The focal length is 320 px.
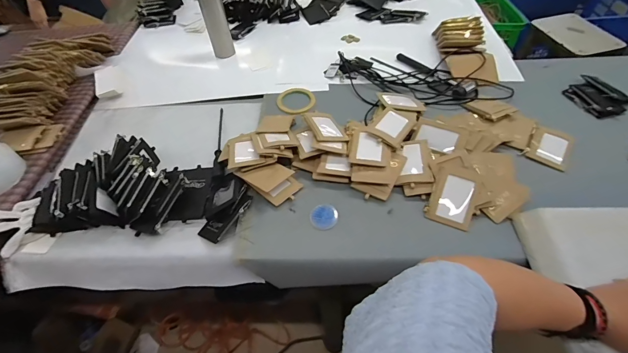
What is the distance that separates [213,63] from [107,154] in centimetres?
44.4

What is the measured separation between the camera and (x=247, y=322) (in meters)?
1.10

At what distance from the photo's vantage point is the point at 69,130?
31.56 inches

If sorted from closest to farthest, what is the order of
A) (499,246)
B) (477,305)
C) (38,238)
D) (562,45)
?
(477,305), (499,246), (38,238), (562,45)

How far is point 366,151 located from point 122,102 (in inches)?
27.95

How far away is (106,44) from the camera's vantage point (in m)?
0.99

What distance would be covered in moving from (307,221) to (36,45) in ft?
3.08

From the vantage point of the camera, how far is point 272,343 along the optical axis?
111.5 cm

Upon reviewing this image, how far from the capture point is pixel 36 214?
0.63 m

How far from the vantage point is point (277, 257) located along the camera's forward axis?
55.4cm

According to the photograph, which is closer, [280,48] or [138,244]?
[138,244]

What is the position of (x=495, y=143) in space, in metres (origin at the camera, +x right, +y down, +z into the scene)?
(0.371, -0.067, 0.656)

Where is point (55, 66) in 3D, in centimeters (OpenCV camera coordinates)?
(-69.9, -29.7, 86.9)

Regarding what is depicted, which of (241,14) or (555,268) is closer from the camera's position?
(555,268)

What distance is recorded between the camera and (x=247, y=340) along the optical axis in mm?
1116

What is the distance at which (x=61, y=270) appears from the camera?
1.946 ft

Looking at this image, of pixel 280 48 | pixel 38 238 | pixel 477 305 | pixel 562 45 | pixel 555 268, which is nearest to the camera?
pixel 477 305

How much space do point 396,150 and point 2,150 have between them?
0.84 meters

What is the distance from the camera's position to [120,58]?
978 millimetres

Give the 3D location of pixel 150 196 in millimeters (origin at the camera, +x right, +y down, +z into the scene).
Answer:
(-311, 38, 609)

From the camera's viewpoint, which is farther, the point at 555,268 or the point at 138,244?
the point at 138,244

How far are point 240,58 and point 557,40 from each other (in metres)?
1.44

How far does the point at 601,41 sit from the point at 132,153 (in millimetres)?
1909
